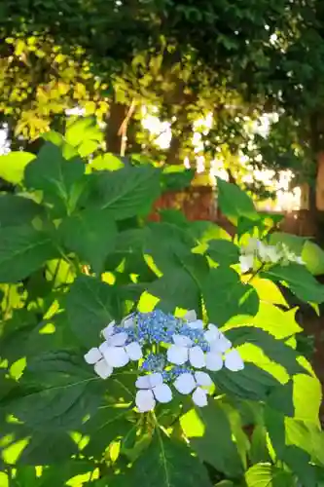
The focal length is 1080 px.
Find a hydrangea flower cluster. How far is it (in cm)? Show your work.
Location: (164, 356)
Edge pixels: (89, 351), (242, 362)
Apparent size = √((242 - 89)² + (362 - 351)²) = 153 px
Actual size ≈ 13.3 cm
Depth = focal length × actual size / apparent size = 1080 × 13.3 / 153 = 93.9 cm
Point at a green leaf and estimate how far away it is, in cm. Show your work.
Location: (56, 393)
Edge pixels: (11, 413), (95, 376)
Apparent size = √((95 - 11)² + (413 - 376)²) = 92 px
Actual size ≈ 8.1 cm
Depth = focal length × actual size / apparent size = 1080 × 8.1 / 92 = 95.1 cm
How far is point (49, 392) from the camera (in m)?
0.948
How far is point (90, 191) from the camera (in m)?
1.134
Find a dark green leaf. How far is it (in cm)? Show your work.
Location: (267, 347)
Edge pixels: (232, 328), (305, 370)
Apparent size = √((305 - 232)² + (370 - 328)²) = 84 px
Actual size ≈ 7.9 cm
Depth = focal length × actual size / apparent size = 1080 × 7.9 / 84 = 101.6 cm
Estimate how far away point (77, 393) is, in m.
0.949
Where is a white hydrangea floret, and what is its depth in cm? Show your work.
Location: (119, 348)
Edge pixels: (102, 333), (138, 359)
Apparent size = √((138 - 102)² + (359 - 333)²) = 44 px
Actual size ≈ 3.8 cm
Depth = focal length × actual size / apparent size = 1080 × 3.8 / 44 = 93.3 cm
